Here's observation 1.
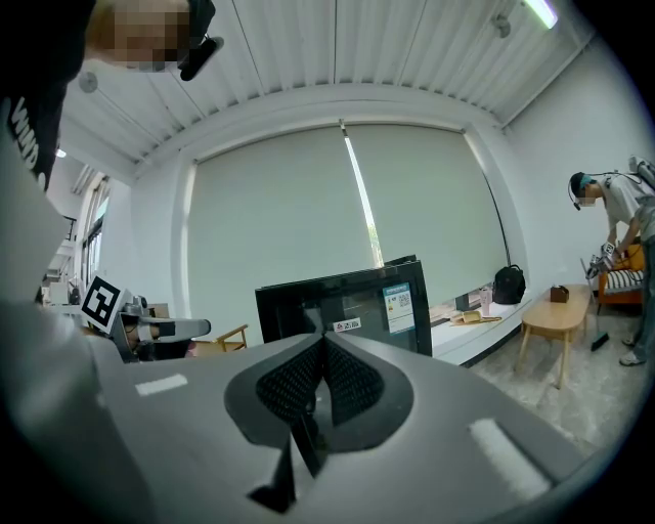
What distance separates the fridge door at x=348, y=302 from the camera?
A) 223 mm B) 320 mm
B
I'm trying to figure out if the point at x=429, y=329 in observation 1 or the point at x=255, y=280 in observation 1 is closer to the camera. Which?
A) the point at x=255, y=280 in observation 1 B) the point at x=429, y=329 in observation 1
B
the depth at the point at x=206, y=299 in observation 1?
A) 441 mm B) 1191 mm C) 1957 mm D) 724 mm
B
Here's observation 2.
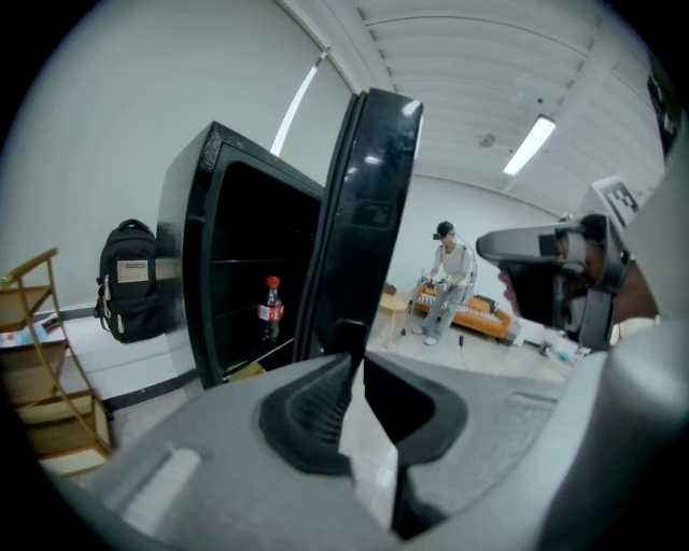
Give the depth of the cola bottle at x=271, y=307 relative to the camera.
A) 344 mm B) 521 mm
A
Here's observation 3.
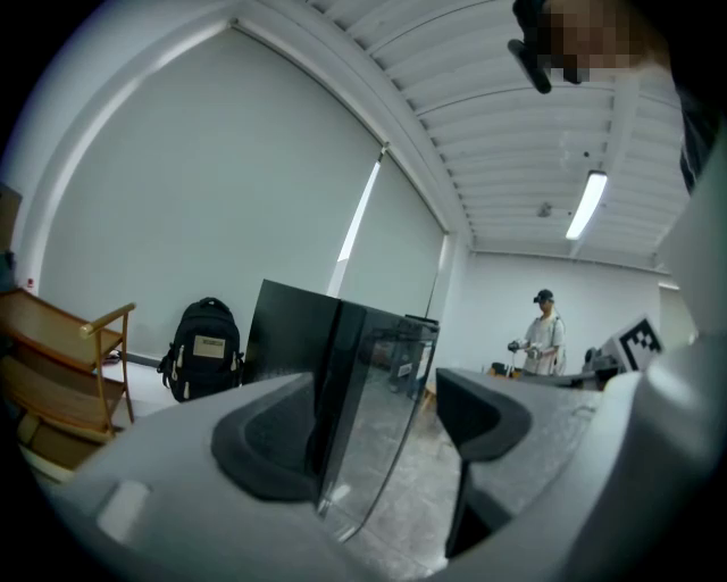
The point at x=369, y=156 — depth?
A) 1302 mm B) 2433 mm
A
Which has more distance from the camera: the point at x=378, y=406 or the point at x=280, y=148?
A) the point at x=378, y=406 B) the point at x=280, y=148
B
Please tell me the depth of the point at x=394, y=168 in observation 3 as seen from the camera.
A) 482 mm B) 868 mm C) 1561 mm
C
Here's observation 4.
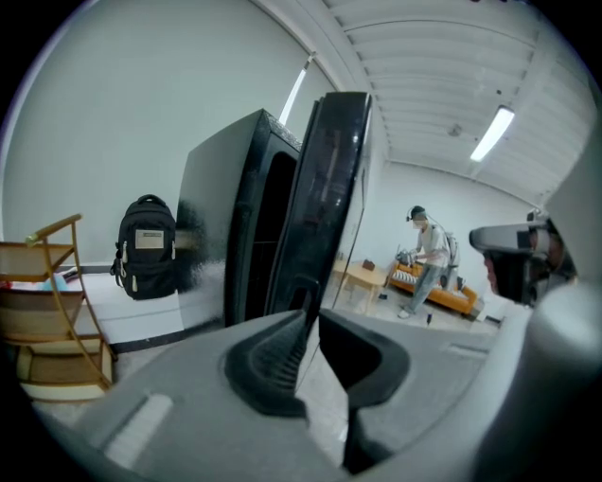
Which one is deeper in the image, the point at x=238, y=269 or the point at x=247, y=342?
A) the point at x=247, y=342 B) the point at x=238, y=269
B
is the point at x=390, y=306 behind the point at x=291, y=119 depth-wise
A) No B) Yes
B
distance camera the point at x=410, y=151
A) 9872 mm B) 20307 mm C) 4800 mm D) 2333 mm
D
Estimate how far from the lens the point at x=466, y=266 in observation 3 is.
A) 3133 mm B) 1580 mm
A
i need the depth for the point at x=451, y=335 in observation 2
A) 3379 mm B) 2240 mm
B
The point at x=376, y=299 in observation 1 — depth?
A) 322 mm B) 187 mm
A
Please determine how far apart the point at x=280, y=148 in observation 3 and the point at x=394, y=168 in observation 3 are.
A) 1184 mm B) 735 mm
A
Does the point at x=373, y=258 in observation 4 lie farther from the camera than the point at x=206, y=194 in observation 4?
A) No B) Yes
B
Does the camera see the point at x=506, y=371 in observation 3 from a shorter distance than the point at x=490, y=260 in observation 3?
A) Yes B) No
A
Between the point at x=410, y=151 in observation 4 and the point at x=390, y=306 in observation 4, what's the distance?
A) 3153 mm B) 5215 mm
A
